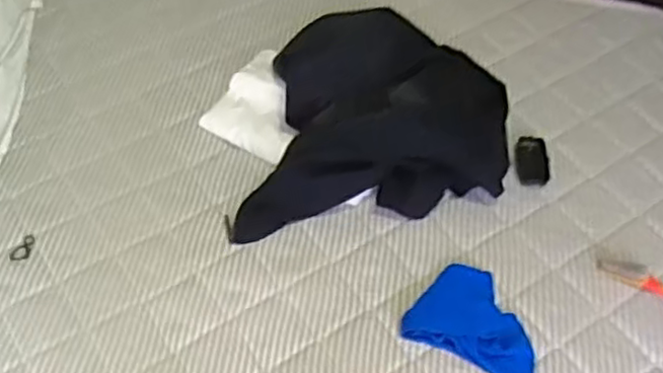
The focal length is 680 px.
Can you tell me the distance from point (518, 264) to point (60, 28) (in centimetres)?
104.9

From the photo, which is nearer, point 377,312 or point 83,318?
point 83,318

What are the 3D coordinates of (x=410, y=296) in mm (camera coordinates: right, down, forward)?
(125, 185, 1154)

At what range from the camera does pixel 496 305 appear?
116.3cm

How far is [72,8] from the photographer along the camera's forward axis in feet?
4.954

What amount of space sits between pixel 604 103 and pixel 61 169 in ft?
3.637

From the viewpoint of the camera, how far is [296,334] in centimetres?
107.6

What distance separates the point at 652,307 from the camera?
1.216 m

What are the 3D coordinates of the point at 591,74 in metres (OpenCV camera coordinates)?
(0.528, -0.222, 1.596)

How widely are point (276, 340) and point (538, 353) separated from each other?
16.20 inches

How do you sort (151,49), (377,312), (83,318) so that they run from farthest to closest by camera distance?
(151,49) → (377,312) → (83,318)

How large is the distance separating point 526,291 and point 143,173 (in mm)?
697

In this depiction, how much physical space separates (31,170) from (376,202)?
629 mm

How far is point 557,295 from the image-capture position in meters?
1.205

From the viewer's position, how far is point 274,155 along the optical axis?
4.253 feet

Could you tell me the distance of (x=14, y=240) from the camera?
108.8 cm

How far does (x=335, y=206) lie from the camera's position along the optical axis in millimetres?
1228

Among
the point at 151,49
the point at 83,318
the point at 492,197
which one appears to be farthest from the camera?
the point at 151,49

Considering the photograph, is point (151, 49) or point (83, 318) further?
point (151, 49)

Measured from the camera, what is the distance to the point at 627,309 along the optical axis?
1.201 m

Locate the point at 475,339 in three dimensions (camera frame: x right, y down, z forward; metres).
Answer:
(0.222, 0.244, 1.106)

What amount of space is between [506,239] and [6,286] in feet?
2.841

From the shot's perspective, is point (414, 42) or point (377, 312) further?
point (414, 42)
